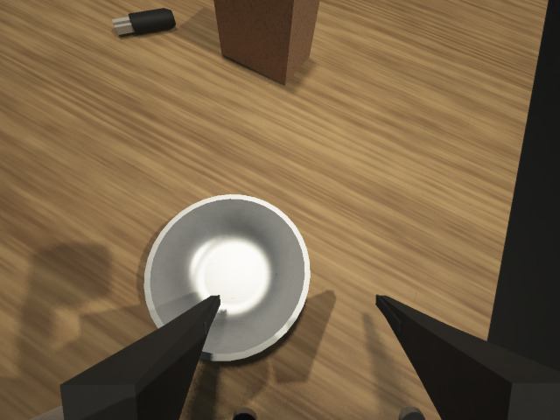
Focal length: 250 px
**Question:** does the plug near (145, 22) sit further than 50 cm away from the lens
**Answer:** No

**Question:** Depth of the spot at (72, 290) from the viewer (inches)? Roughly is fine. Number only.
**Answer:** 6

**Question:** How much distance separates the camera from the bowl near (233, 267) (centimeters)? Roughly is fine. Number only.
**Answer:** 16

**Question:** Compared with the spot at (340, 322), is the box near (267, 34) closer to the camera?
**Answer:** No

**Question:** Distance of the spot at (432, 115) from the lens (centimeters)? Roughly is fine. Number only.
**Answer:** 23

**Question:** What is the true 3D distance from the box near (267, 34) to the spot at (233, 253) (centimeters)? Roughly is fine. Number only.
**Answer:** 17

